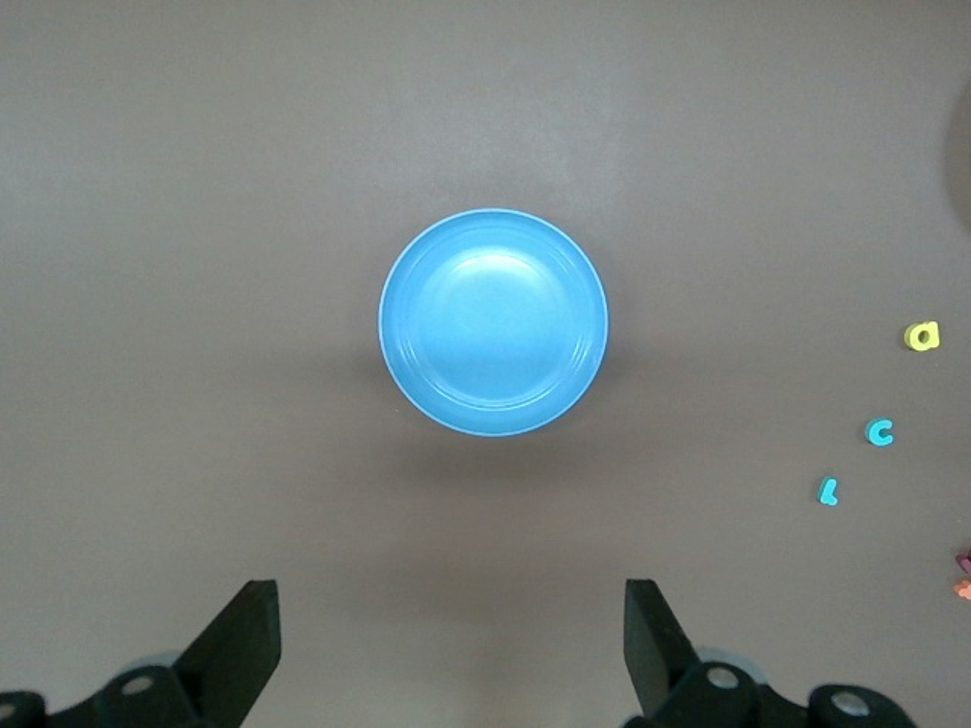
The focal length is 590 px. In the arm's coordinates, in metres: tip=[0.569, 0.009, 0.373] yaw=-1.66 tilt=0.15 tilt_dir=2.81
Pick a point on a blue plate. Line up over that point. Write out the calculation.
Blue plate: pixel (493, 302)
Going straight down, the gripper lands at: (494, 341)
Error right in the image ≈ 0.001 m
Error up in the image ≈ 0.035 m
Image right, in the arm's axes = (cos(yaw), sin(yaw)) = (cos(-1.66), sin(-1.66)) = (-0.089, -0.996)
Image up, in the arm's axes = (-sin(yaw), cos(yaw)) = (0.996, -0.089)
Move = error right * image right + error up * image up = 0.001 * (-0.089, -0.996) + 0.035 * (0.996, -0.089) = (0.035, -0.004) m
New position = tip + move = (0.569, 0.009) + (0.035, -0.004) = (0.604, 0.005) m
Length of the move = sqrt(0.035^2 + (-0.004)^2) = 0.035 m
Lined up already (within 0.02 m)? 0.035 >= 0.02, so no
